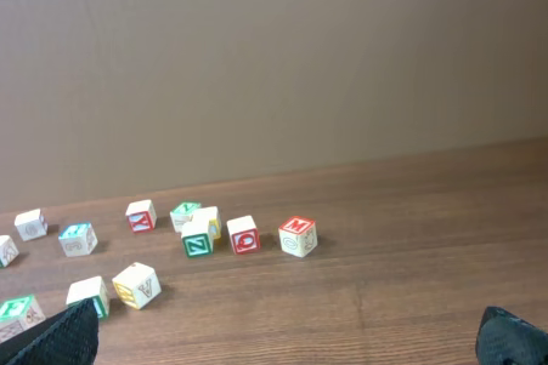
Which object has less sideways clearance from the picture's right border, the bee-and-Y cube located at <20, 314> or the animal cube located at <136, 283>?
the animal cube
Does nudging the animal cube located at <136, 283> toward the right edge of the picture mean closing in on the bee-and-Y cube located at <20, 314> sideways?
no
